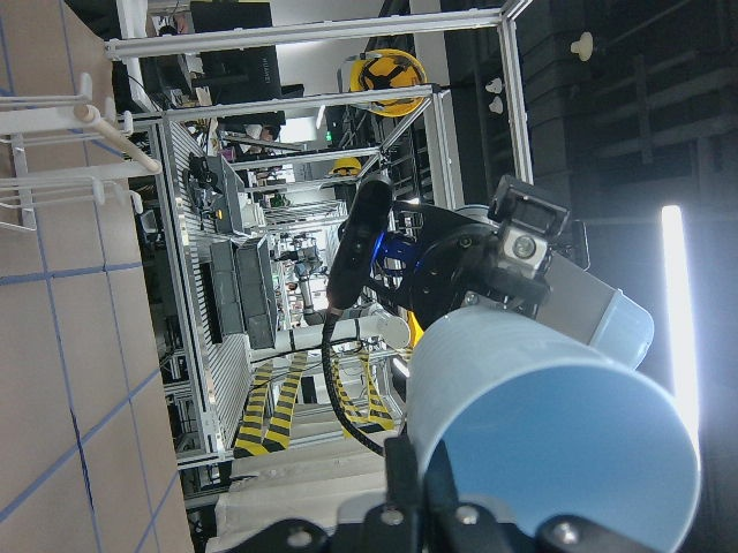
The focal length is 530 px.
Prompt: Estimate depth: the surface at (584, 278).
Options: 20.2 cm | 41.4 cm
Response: 41.4 cm

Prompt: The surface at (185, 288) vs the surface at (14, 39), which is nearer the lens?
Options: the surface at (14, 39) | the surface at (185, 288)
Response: the surface at (14, 39)

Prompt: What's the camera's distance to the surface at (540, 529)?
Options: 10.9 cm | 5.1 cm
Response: 10.9 cm

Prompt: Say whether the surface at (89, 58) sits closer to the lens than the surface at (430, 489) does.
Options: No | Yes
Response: No

